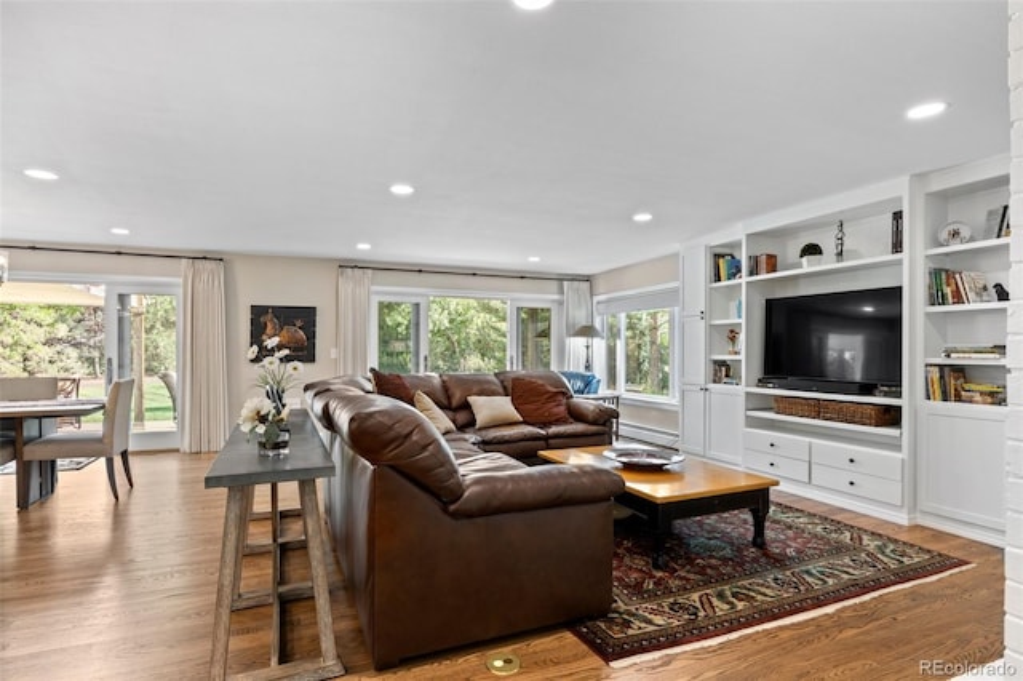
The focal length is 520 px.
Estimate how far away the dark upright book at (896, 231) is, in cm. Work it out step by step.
Edge pixels: (897, 210), (897, 253)
Actual size ~ 29.9 cm
Size in pixels = 253 - 210 = 43 px
Depth = focal length * actual size / size in pixels = 520 * 29.9 / 43 = 361.6 cm
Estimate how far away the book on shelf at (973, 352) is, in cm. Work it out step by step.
Edge pixels: (942, 351), (1006, 351)
Actual size ~ 39.7 cm
Size in pixels = 1006 - 942 = 64 px
Depth = focal length * actual size / size in pixels = 520 * 39.7 / 64 = 322.6 cm
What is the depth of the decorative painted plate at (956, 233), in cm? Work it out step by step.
Edge pixels: (937, 233), (972, 233)
Actual size ~ 22.4 cm
Size in pixels = 972 - 937 = 35 px
Depth = focal length * actual size / size in pixels = 520 * 22.4 / 35 = 332.8 cm
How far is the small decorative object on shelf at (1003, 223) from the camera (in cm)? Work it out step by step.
Edge pixels: (1003, 205), (1003, 237)
Actual size ~ 19.6 cm
Size in pixels = 237 - 205 = 32 px
Depth = focal length * actual size / size in pixels = 520 * 19.6 / 32 = 318.5 cm
